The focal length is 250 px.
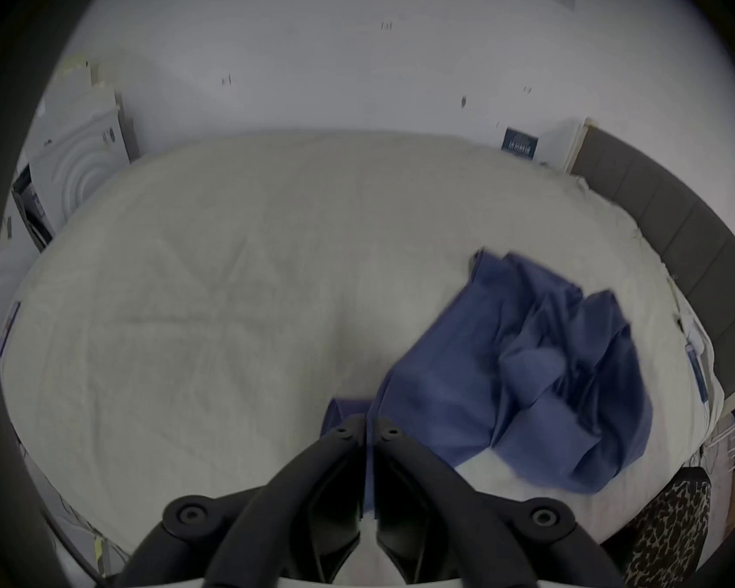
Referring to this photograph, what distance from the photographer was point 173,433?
5.46 inches

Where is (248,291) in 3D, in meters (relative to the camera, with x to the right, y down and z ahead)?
(-0.125, -0.004, 0.241)

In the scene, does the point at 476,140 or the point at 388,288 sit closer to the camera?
the point at 388,288

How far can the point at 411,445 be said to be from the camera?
76mm

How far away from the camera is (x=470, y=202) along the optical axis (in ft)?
1.366

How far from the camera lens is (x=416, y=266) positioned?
0.285 m

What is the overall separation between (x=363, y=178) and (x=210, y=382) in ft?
1.343

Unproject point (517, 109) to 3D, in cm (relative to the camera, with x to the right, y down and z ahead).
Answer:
(64.0, -81.3, 75.3)

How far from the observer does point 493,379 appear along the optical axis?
0.614 ft

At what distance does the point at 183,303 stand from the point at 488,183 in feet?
2.022

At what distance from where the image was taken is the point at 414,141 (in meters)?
0.706

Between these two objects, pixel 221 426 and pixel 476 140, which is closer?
pixel 221 426

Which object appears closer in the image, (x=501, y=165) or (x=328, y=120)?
(x=501, y=165)

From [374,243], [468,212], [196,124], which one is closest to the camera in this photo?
[374,243]

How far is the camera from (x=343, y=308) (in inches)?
9.30

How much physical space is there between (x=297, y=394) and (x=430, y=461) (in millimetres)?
137

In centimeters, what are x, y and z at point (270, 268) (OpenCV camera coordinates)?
(-10.9, -2.9, 26.5)

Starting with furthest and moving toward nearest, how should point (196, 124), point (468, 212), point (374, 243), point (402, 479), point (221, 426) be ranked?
point (196, 124) → point (468, 212) → point (374, 243) → point (221, 426) → point (402, 479)

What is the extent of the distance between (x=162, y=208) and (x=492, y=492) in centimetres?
63.6

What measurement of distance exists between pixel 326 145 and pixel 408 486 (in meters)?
0.712

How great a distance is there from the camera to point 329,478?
0.062m

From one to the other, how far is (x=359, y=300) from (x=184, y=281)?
212mm

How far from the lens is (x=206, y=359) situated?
18.7 centimetres
